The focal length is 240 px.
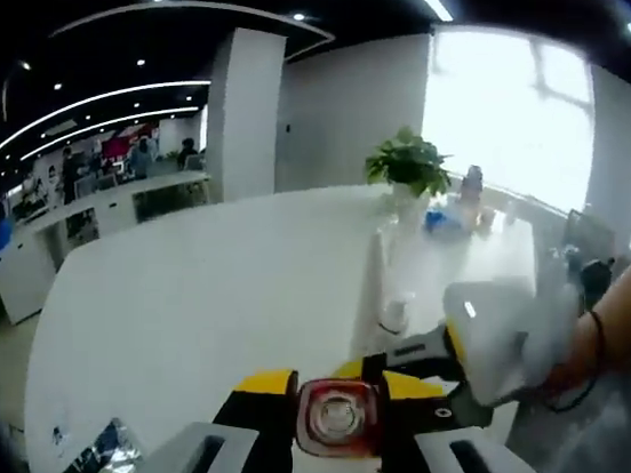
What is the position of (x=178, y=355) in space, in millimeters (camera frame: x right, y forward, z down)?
(-199, 273, 161)

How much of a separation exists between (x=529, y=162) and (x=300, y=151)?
2736mm

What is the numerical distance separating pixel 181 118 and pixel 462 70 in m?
5.119

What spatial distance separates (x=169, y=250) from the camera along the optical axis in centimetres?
58.7

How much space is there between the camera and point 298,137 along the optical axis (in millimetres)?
3136

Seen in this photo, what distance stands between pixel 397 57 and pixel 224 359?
2830 mm

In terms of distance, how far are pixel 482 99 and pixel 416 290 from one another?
2.181 metres

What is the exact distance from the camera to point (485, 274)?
0.501m

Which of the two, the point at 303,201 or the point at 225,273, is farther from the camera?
the point at 303,201

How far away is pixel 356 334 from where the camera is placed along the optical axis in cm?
26.1

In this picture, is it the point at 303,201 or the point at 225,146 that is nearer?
the point at 303,201

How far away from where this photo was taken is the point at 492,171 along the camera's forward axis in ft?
5.488

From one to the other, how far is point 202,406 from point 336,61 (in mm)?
3299

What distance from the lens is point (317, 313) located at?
376mm

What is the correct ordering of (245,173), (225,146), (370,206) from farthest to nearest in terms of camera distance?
(245,173) > (225,146) > (370,206)

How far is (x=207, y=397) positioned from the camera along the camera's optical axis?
8.63 inches

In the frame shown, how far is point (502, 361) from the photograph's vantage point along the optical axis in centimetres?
7.5

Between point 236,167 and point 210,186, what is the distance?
467mm

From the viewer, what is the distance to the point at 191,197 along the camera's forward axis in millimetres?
2892

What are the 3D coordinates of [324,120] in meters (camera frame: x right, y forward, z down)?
(0.077, 2.786, -1.458)

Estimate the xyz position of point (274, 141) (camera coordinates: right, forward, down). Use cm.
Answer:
(-49.5, 269.0, -113.4)

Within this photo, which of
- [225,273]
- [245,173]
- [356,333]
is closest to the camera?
[356,333]

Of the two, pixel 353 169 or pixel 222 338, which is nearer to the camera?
pixel 222 338
